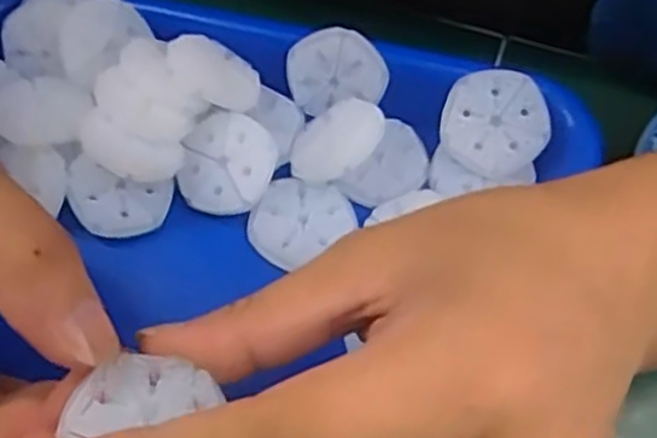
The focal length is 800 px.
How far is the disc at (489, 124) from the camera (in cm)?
29.5
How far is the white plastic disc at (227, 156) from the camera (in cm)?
29.5
